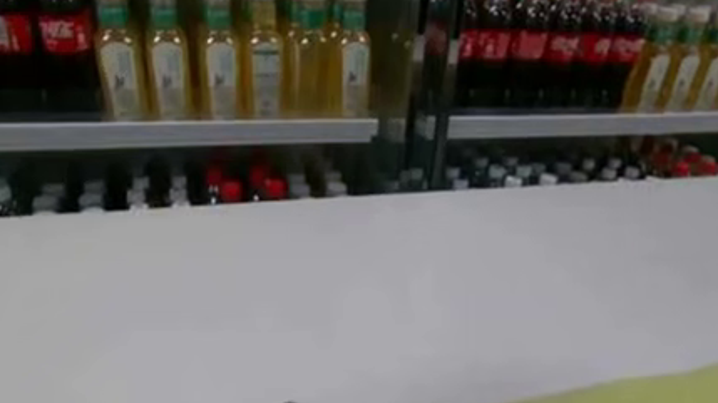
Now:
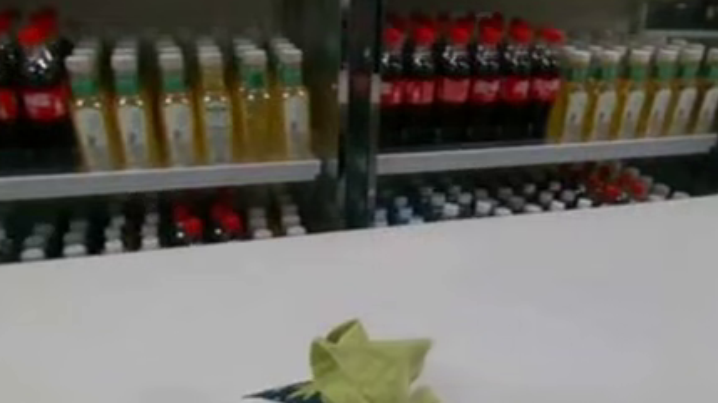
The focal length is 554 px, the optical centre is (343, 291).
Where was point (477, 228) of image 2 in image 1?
[634, 192]
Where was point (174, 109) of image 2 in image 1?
[217, 50]
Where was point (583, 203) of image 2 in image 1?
[649, 177]
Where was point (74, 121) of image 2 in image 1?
[99, 57]
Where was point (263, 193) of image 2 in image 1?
[302, 158]
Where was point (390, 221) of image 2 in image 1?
[444, 188]
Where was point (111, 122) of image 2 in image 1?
[142, 62]
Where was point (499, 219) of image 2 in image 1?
[653, 183]
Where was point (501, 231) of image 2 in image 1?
[664, 197]
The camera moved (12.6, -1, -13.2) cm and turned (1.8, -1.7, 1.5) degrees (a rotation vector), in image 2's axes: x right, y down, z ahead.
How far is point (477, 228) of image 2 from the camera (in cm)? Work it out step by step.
Match in image 1: (634, 192)
Lens distortion: small
With the camera's turn undone = (634, 192) rotated by (-1.8, 1.7, -1.5) degrees = (651, 201)
Shift in x = 651 - 477 = 174 px
Pixels from centre = 651 - 343 = 308 px
Depth = (focal length × move right - pixels from centre × move ahead) / shift = (554 × 12.6 - 308 × (-13.2)) / 174 = (6980.4 - (-4065.6)) / 174 = 11046 / 174 = 63.5 cm
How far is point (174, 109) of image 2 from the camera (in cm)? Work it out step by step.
Match in image 1: (217, 50)
Lens distortion: small
With the camera's turn undone = (217, 50) rotated by (-1.8, 1.7, -1.5) degrees = (230, 75)
Shift in x = 230 - 174 = 56 px
Pixels from centre = 230 - 343 = -113 px
Depth = (focal length × move right - pixels from centre × move ahead) / shift = (554 × 12.6 - (-113) × (-13.2)) / 56 = (6980.4 - 1491.6) / 56 = 5488.8 / 56 = 98.0 cm
